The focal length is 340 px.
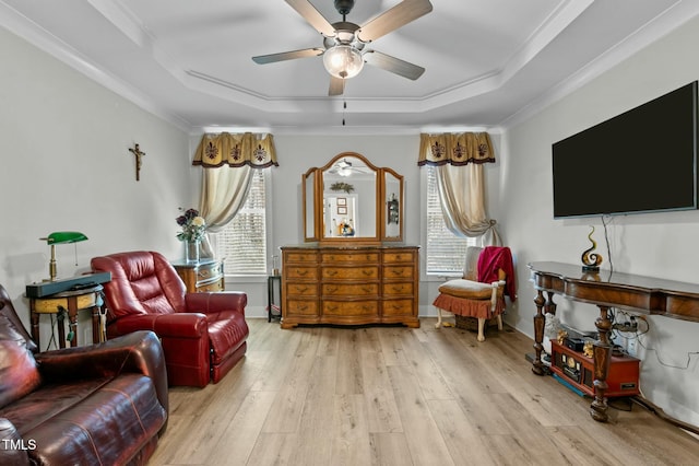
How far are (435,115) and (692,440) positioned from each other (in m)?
3.56

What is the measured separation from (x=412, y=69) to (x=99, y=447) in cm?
286

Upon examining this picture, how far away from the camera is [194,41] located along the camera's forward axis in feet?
9.11

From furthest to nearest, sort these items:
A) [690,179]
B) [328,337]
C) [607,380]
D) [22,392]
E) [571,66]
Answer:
[328,337] → [571,66] → [607,380] → [690,179] → [22,392]

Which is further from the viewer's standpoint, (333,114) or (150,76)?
(333,114)

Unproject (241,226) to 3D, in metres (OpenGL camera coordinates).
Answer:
(-1.51, 0.08, -4.82)

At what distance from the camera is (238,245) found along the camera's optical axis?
15.9 ft

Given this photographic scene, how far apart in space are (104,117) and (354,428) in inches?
131

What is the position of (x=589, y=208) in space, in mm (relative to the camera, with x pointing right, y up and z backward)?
(1954, 200, -2795)

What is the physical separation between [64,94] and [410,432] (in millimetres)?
3517

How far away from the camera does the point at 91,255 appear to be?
2.95 m

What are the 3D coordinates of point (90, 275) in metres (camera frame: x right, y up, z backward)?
(-1.89, -0.31, -2.50)

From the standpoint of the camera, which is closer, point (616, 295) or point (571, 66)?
point (616, 295)

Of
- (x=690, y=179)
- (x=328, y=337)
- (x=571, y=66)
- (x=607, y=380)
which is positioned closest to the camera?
(x=690, y=179)

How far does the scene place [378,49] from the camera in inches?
116

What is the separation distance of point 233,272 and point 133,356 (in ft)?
9.84

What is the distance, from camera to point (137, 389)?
1.77 meters

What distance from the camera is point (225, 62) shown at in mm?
3166

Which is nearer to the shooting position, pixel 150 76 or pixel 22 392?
pixel 22 392

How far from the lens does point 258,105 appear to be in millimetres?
3953

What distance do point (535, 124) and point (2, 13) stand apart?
4.55 meters

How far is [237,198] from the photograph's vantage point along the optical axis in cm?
464

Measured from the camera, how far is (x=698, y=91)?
199 cm
